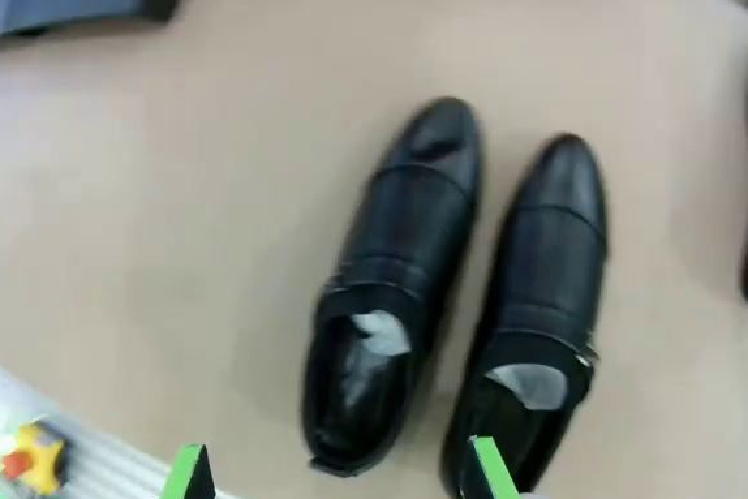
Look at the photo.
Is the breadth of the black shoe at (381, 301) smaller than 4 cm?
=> No.
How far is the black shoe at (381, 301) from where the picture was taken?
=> About 26.7 cm from the camera.
